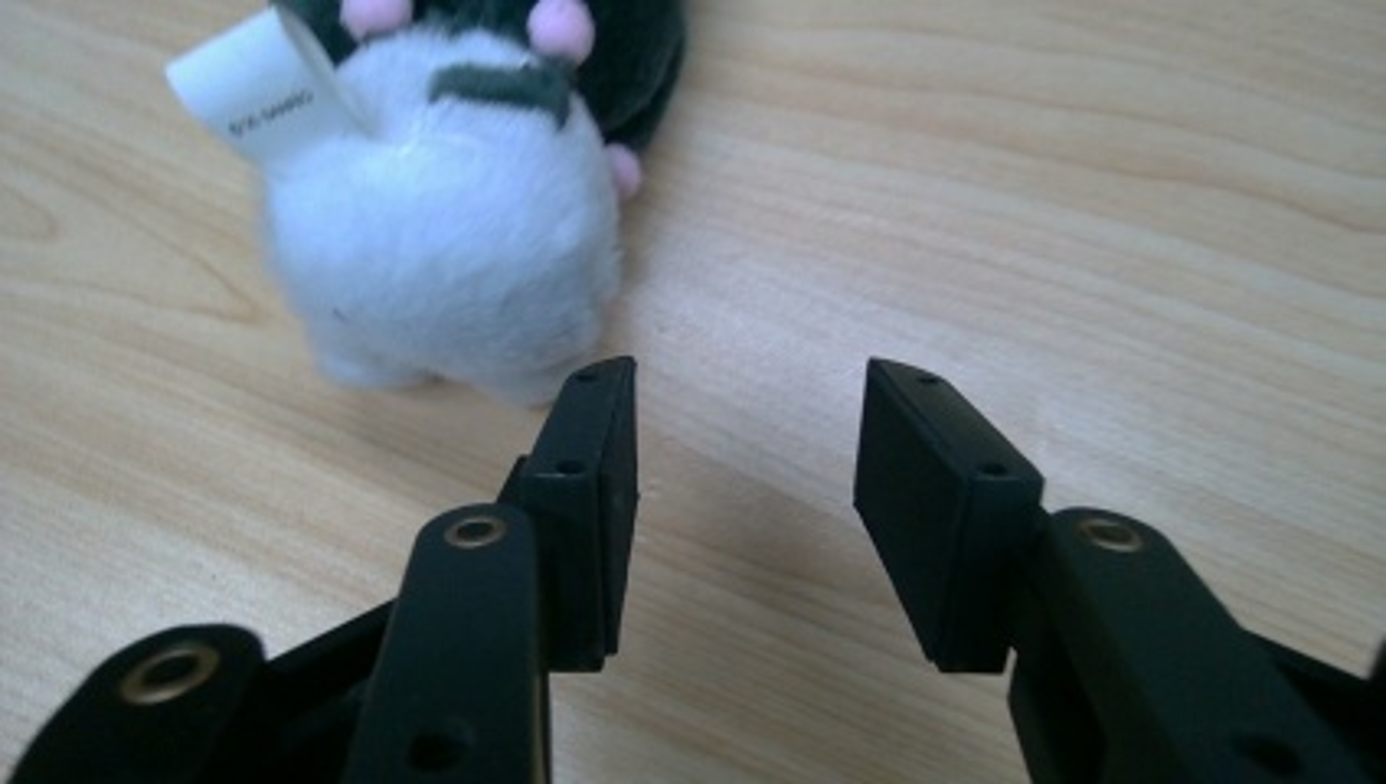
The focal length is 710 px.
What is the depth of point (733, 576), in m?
0.126
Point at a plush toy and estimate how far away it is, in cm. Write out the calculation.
Pixel: (446, 243)
Edge pixels: (266, 169), (614, 203)
Size in the image = sqrt((614 - 266)^2 + (203 - 169)^2) = 350 px
Real size ≈ 4.5 cm
Depth = focal length * real size / size in the image = 710 * 4.5 / 350 = 9.1 cm
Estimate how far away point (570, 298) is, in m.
0.103
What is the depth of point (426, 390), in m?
0.136
